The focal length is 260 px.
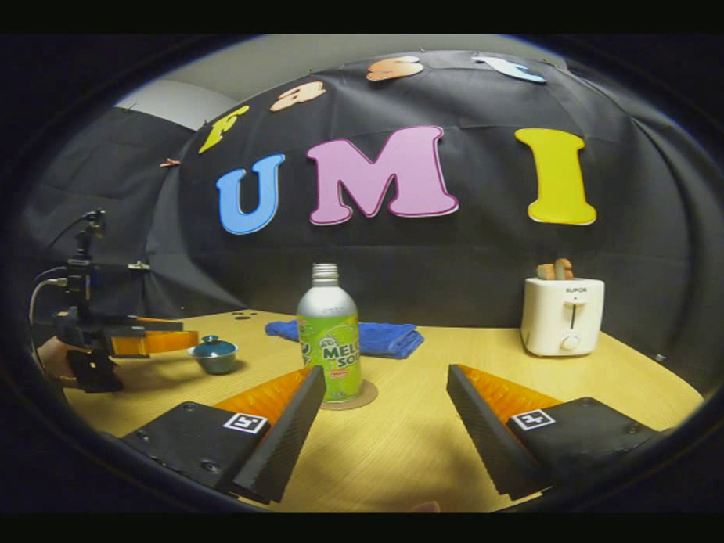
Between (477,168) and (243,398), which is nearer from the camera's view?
(243,398)

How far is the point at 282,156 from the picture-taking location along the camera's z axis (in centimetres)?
69.4

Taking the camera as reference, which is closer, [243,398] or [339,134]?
[243,398]

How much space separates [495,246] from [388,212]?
26.8cm

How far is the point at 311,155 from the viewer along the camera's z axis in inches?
25.80

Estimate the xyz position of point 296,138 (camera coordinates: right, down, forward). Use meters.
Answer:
(-0.219, -0.484, 0.675)

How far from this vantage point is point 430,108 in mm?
498

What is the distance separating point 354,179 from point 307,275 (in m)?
0.33

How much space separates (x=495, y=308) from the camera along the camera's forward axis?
1.696 ft

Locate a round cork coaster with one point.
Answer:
(361, 400)

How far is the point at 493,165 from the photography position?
18.32 inches

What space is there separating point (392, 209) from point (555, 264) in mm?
410

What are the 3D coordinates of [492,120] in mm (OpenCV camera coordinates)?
(306, -428, 441)

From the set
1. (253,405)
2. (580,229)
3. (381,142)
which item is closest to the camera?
(253,405)

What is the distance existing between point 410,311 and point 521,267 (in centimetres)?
29.6

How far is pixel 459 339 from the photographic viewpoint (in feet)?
1.58

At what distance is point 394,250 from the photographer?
1.965ft

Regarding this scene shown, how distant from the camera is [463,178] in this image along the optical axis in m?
0.50
